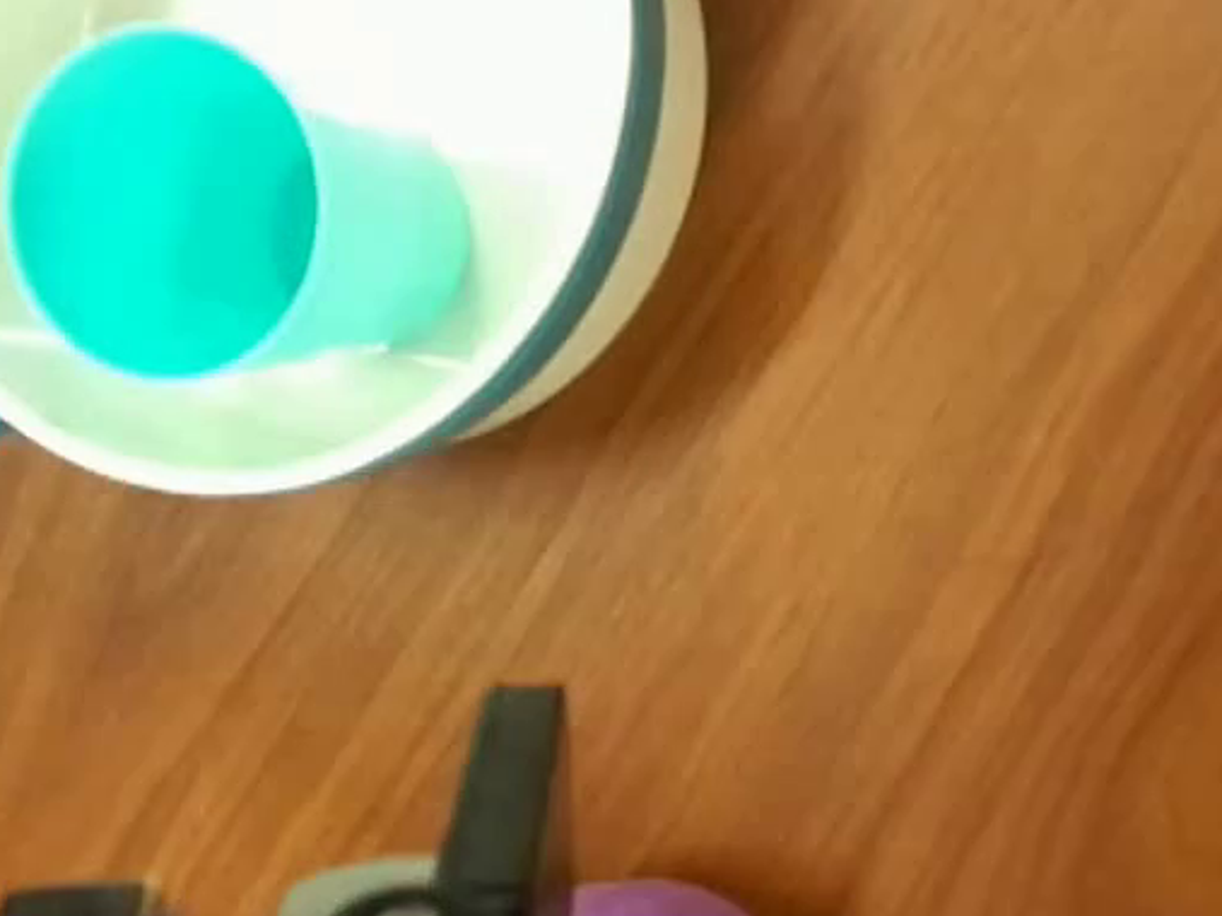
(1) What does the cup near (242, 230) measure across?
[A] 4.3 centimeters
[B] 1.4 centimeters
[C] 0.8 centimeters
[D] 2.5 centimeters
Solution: [A] 4.3 centimeters
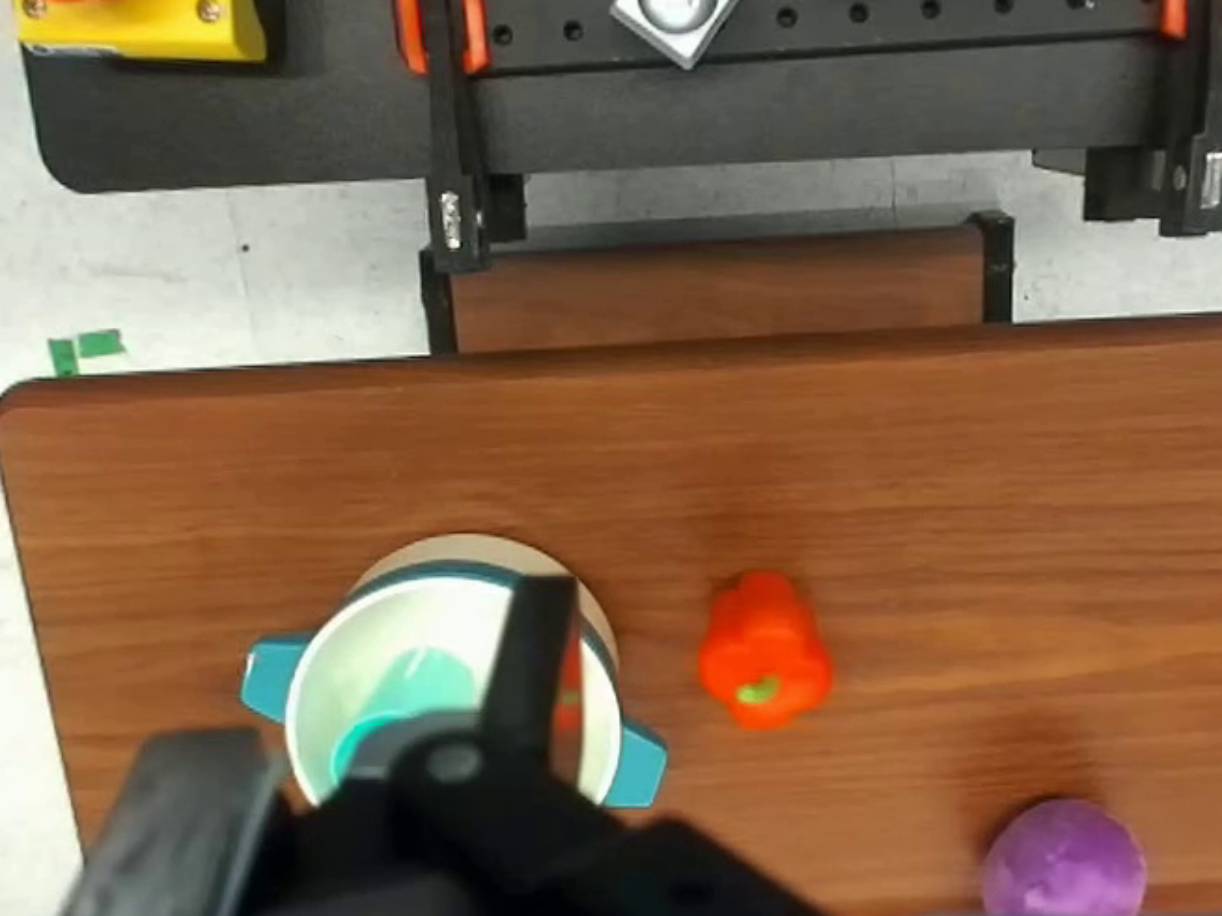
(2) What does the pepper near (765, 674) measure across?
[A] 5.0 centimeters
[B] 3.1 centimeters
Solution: [A] 5.0 centimeters
